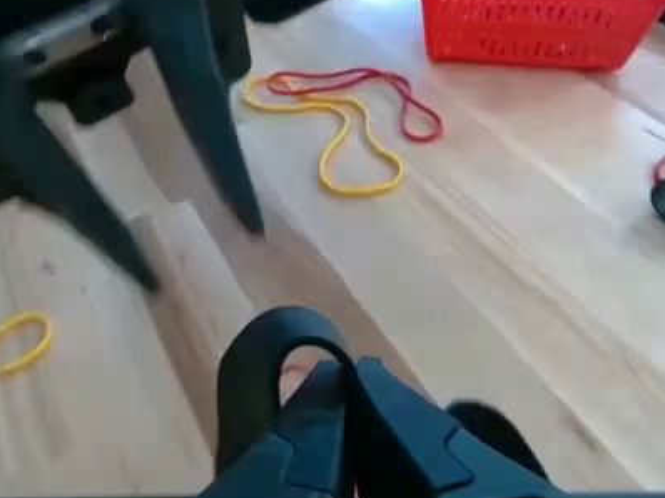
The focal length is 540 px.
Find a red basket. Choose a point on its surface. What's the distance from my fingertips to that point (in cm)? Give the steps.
Where the fingertips would meet: pixel (353, 381), depth ≈ 10.9 cm
Red basket: pixel (518, 27), depth ≈ 33.7 cm
Ahead = object depth - fingertip depth = 33.7 - 10.9 = 22.8 cm
Right of the fingertips ≈ 12.6 cm
Down from the fingertips ≈ -18.2 cm
Distance = sqrt(ahead^2 + right^2 + down^2) = sqrt(22.8^2 + 12.6^2 + (-18.2)^2) = 31.8 cm
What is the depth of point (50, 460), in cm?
21.1
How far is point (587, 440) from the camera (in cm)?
20.3
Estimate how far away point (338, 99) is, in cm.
35.0
